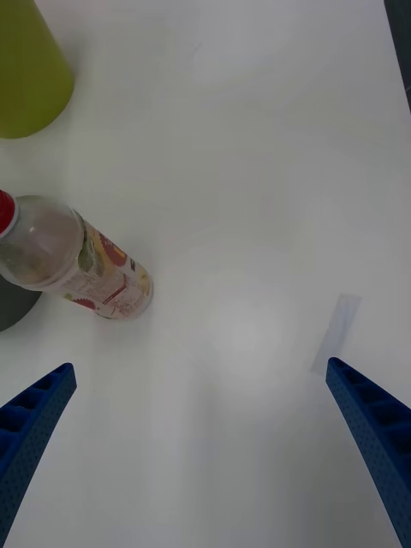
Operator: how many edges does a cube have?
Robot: A cube has 12 edges.
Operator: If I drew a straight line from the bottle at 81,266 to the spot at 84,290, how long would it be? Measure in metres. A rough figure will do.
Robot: Around 0.03 metres.
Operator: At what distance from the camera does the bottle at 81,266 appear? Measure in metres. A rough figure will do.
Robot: Around 0.24 metres.
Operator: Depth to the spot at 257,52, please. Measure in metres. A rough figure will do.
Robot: Around 0.43 metres.
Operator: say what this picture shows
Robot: A wrist or gripper camera view of a white surface with a red-capped bottle, a green object and a dark round object at the left, and blue gripper fingers at the bottom corners.
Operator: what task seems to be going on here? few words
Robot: Probably tabletop pick and place.
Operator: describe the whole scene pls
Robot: The view looks down at a mostly empty, slightly shiny white surface between two blue gripper fingers. On the left are a clear bottle with a printed label, part of a dark rounded object, and a yellow-green object cut off by the top corner. A pale, thin strip lies or shows on the surface at the right.
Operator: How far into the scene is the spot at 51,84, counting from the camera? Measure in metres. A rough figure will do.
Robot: Around 0.45 metres.
